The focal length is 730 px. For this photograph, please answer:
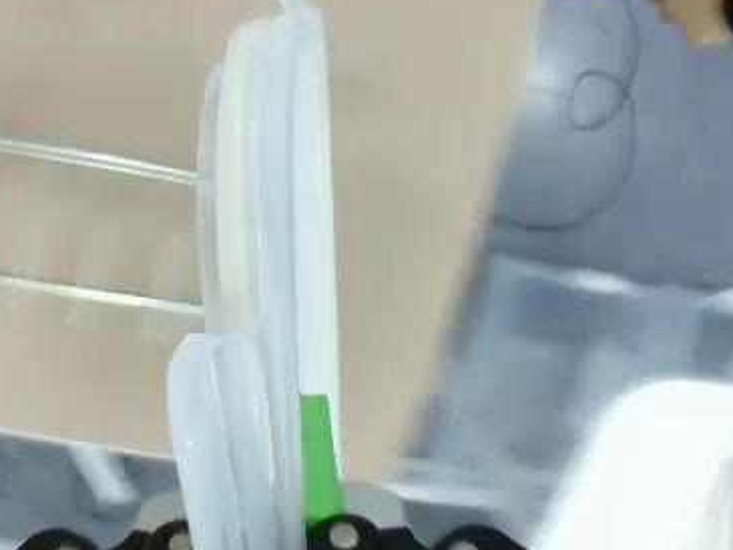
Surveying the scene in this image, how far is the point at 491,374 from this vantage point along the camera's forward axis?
1543mm

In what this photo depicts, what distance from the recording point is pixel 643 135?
1474 mm

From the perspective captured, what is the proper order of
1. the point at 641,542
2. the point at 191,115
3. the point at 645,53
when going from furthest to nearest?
the point at 645,53, the point at 641,542, the point at 191,115

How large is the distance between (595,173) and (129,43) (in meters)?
1.23

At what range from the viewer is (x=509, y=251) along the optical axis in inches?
58.82

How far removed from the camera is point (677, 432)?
606mm

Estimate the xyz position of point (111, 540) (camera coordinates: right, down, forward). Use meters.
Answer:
(-0.567, 0.609, 1.521)

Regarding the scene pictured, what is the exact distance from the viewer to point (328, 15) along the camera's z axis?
0.43 metres

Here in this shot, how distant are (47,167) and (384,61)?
225 mm

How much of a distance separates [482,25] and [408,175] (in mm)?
111

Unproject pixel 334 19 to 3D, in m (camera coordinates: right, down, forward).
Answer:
(-0.017, -0.159, 0.437)

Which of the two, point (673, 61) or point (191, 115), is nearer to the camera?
point (191, 115)

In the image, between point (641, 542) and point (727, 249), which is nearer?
point (641, 542)

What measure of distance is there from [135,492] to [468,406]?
2.434 ft

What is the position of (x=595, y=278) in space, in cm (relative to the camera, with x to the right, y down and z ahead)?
(46.6, 0.6, 144.5)

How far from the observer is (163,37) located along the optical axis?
420 millimetres

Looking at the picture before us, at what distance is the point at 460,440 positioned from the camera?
60.50 inches

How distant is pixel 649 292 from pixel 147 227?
50.66 inches

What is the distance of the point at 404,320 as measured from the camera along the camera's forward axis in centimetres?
51.4

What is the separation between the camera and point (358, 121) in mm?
461

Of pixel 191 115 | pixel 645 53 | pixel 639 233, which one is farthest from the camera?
pixel 639 233

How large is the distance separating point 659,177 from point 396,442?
1198mm

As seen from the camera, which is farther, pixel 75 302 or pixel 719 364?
pixel 719 364
